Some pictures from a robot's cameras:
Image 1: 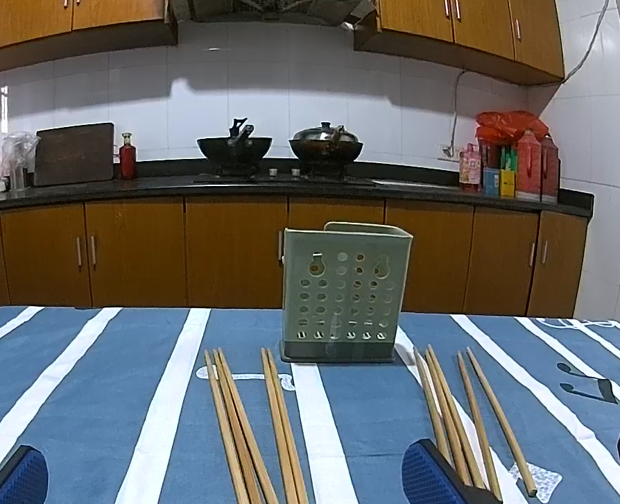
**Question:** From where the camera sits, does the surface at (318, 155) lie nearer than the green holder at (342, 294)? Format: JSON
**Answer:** {"estimate": false}

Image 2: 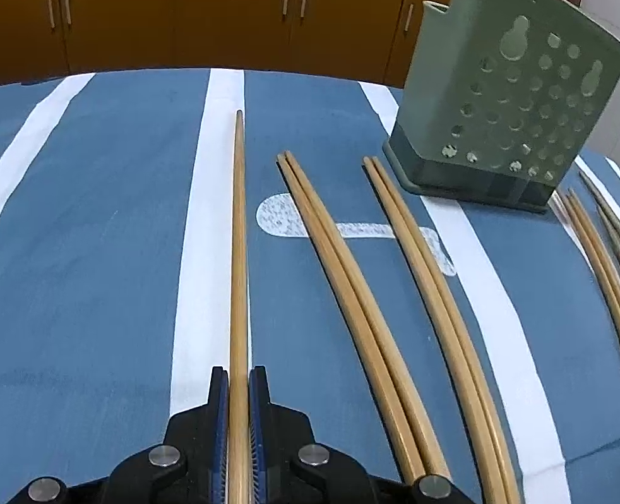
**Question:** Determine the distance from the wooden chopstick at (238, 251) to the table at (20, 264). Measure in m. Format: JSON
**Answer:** {"estimate_m": 0.10}

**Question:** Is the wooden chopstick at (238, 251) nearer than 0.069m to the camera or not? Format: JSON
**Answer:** {"estimate": false}

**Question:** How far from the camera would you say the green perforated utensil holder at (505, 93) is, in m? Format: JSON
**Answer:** {"estimate_m": 0.18}

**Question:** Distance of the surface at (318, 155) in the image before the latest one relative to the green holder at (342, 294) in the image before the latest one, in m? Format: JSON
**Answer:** {"estimate_m": 1.42}

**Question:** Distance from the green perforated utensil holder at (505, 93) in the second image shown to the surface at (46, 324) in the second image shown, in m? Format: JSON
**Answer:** {"estimate_m": 0.24}

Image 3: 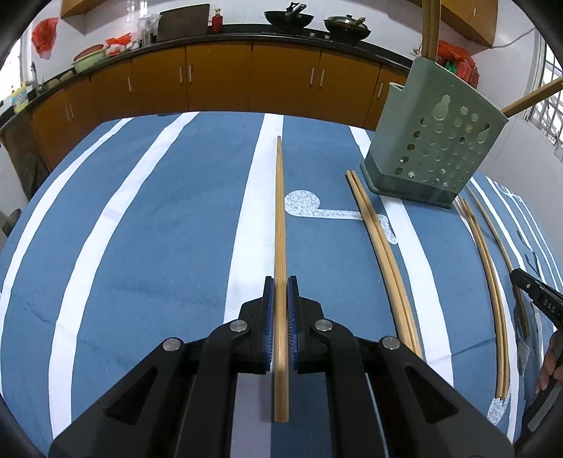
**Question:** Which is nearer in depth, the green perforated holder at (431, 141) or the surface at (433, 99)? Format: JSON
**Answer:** {"estimate": "surface at (433, 99)"}

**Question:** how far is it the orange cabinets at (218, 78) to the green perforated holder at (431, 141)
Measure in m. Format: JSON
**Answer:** {"estimate_m": 1.23}

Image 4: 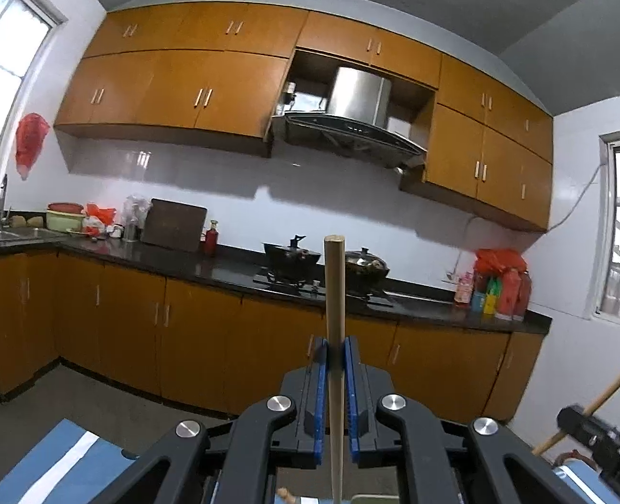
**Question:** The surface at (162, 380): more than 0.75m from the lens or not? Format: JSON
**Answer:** {"estimate": true}

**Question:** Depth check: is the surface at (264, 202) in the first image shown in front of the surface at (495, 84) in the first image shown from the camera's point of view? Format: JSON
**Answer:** {"estimate": true}

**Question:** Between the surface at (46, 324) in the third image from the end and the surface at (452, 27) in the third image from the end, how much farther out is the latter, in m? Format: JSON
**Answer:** {"estimate_m": 0.04}

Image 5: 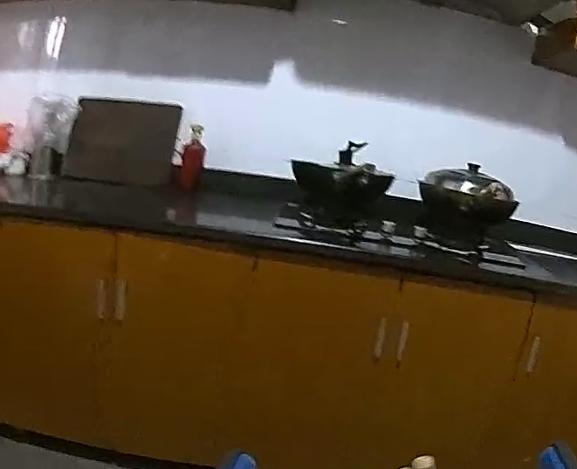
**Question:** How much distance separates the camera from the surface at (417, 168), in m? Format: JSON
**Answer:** {"estimate_m": 1.86}

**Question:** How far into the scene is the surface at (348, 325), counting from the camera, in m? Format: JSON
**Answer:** {"estimate_m": 1.38}

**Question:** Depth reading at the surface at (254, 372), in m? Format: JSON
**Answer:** {"estimate_m": 1.42}

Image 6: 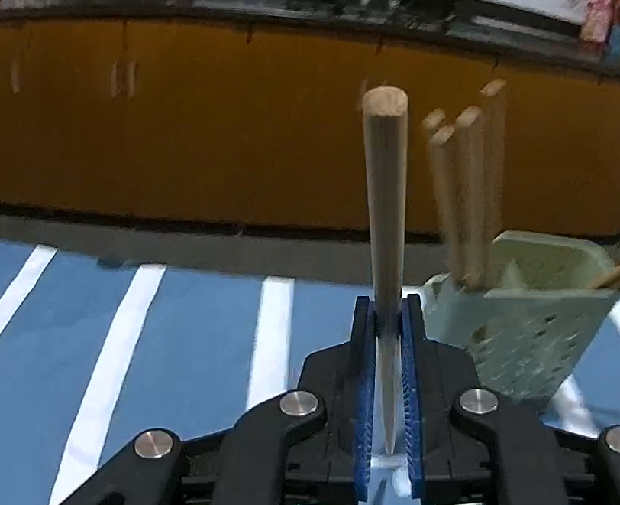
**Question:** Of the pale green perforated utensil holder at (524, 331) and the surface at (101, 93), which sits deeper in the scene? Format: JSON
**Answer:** {"estimate": "surface at (101, 93)"}

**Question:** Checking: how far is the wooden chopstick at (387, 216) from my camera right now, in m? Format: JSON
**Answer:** {"estimate_m": 0.09}

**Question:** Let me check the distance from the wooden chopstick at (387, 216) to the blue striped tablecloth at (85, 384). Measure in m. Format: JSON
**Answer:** {"estimate_m": 0.34}

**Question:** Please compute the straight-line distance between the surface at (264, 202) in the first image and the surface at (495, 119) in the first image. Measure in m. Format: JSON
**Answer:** {"estimate_m": 1.47}

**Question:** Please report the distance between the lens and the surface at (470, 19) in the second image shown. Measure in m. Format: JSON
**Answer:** {"estimate_m": 0.15}

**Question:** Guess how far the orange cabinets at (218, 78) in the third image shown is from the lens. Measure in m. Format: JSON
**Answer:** {"estimate_m": 0.98}

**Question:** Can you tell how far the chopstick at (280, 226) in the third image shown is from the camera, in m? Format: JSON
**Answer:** {"estimate_m": 0.16}

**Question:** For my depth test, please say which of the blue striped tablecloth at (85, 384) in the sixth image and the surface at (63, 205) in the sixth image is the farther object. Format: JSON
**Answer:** {"estimate": "surface at (63, 205) in the sixth image"}

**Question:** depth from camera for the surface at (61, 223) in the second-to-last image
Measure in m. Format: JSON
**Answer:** {"estimate_m": 1.37}

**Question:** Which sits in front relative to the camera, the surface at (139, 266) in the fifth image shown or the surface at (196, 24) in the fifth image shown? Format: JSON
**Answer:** {"estimate": "surface at (139, 266) in the fifth image shown"}

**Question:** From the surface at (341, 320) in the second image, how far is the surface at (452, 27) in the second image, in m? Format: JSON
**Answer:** {"estimate_m": 0.15}

